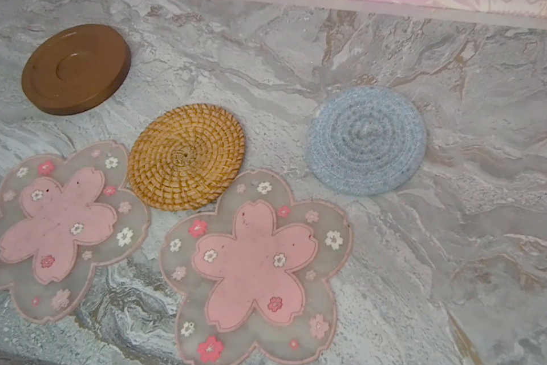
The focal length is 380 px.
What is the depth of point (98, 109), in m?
0.388
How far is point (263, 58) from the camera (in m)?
0.399
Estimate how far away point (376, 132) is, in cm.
34.2
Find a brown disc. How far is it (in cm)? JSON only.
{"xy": [76, 69], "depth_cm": 40.4}
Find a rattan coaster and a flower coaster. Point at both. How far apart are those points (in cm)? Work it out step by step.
Rattan coaster: at (190, 148), depth: about 35.2 cm
Flower coaster: at (251, 257), depth: about 30.6 cm
Offset in the image plane: about 10.7 cm
Depth offset = 35.2 - 30.6 = 4.6 cm
Straight-line distance = sqrt(offset in the image plane^2 + depth offset^2) = sqrt(10.7^2 + 4.6^2) = 11.6 cm
